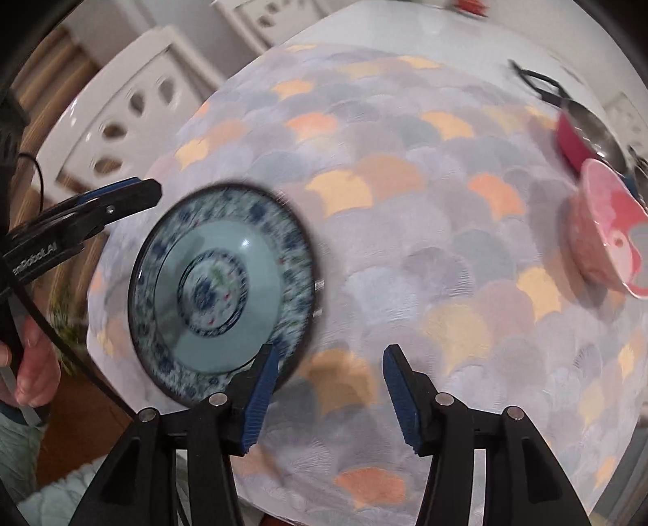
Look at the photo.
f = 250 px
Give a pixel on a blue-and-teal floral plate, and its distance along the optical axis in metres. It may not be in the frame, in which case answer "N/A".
223,291, 0.18 metres
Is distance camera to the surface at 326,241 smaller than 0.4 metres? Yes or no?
Yes.
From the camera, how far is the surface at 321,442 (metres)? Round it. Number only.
0.15
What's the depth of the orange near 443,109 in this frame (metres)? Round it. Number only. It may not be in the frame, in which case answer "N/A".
N/A
